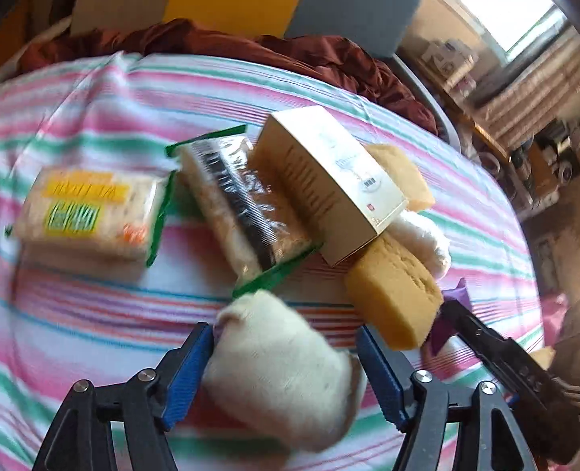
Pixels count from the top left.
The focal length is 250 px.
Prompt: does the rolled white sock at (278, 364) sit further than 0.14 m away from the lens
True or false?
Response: false

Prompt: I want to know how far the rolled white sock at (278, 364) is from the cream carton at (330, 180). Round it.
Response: 0.10 m

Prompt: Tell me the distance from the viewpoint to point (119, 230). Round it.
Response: 0.10 m

